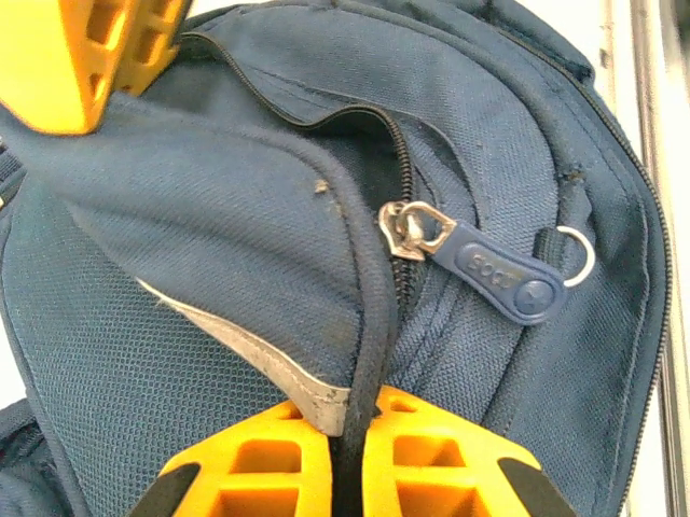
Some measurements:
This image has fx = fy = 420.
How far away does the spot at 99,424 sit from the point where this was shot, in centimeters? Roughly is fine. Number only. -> 12
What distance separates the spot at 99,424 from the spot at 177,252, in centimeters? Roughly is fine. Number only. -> 7
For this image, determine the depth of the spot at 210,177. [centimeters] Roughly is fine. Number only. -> 9
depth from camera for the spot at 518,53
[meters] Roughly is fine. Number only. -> 0.14
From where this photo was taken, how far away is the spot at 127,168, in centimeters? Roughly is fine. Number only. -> 9
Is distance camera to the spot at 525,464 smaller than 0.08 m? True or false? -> true
